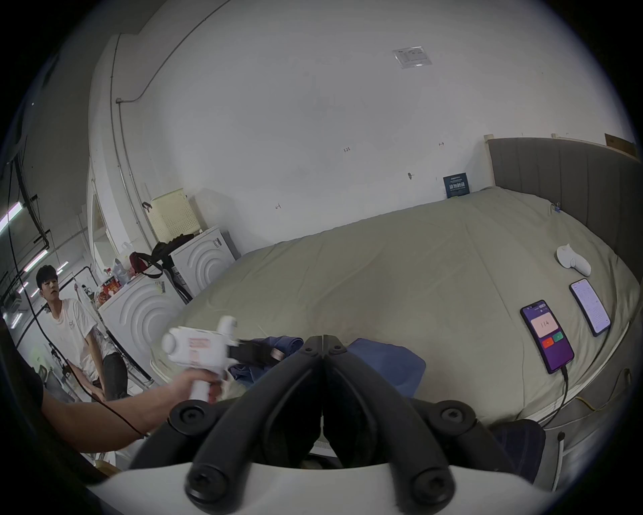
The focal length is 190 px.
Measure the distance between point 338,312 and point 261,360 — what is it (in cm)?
25.0

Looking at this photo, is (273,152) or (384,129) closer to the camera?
(384,129)

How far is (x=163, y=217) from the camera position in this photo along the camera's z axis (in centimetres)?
124.7

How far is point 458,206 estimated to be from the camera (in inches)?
30.96

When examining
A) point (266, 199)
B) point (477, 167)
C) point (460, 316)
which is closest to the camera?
point (460, 316)

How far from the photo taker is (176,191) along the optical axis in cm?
137.1

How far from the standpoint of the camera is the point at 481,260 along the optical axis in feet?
1.372

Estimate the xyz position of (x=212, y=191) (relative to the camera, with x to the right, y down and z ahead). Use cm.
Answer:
(-102.5, -62.0, 153.6)

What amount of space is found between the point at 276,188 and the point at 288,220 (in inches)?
10.60

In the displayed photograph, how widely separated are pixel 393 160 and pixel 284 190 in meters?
0.804

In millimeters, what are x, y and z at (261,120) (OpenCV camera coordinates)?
(-444, -1014, 1125)

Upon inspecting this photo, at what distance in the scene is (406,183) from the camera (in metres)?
1.106

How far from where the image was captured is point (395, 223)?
0.912 metres

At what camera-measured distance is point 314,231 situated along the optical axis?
144.6cm

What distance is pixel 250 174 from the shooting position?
1364 millimetres

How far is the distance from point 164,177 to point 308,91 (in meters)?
1.904

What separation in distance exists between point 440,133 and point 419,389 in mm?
1325

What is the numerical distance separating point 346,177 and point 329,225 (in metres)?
0.375

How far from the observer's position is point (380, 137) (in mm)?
1009

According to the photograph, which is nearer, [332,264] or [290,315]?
[290,315]

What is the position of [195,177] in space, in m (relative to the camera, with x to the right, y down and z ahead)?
(-1.258, -0.794, 1.511)

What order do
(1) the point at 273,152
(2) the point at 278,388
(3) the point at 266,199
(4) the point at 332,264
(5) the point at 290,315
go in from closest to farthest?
1. (2) the point at 278,388
2. (5) the point at 290,315
3. (4) the point at 332,264
4. (1) the point at 273,152
5. (3) the point at 266,199

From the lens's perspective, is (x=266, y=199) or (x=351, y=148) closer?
(x=351, y=148)
